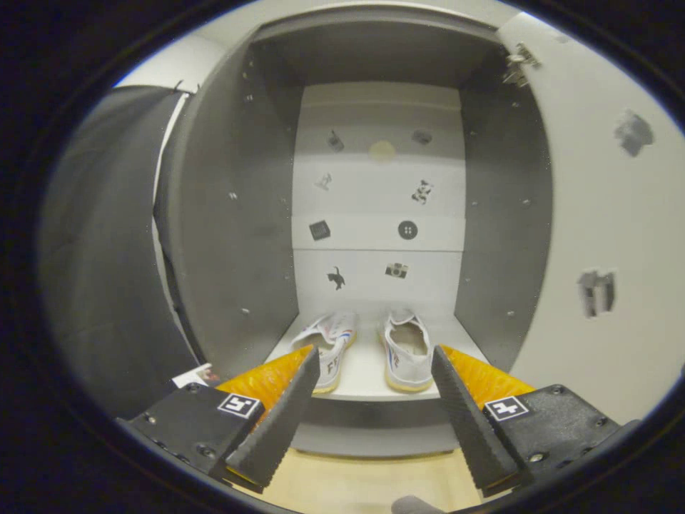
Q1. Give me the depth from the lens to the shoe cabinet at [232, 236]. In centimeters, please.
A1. About 26.3cm.

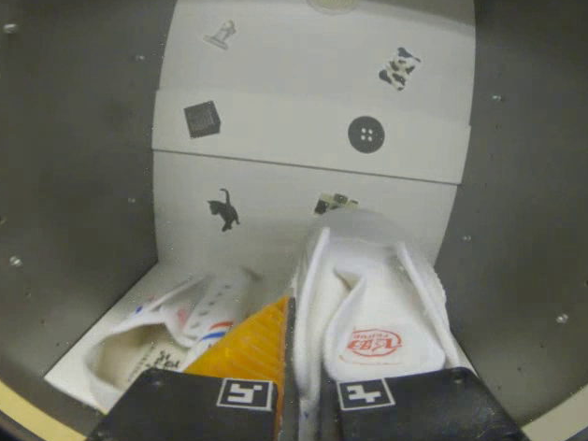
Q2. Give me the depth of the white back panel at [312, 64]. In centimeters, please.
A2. About 25.8cm.

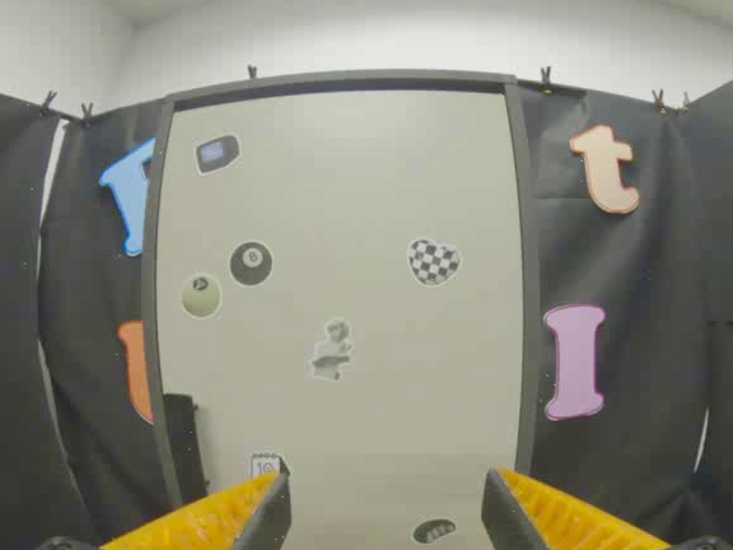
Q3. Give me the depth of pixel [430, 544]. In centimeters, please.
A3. About 34.0cm.

